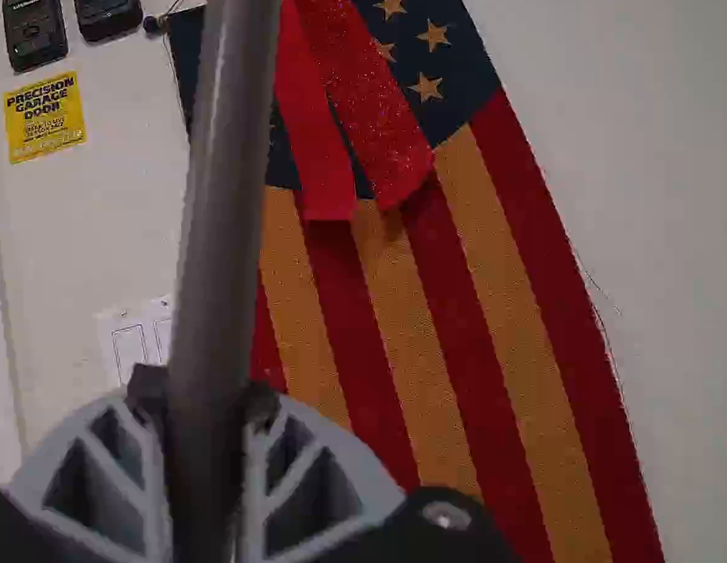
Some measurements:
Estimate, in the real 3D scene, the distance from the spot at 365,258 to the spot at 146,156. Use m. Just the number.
0.077
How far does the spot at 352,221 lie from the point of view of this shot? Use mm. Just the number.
176
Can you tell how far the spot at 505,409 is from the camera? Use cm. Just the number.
16.5
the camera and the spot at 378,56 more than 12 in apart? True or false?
false
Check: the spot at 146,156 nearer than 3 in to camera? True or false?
false
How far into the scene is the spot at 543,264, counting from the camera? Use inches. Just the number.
6.8
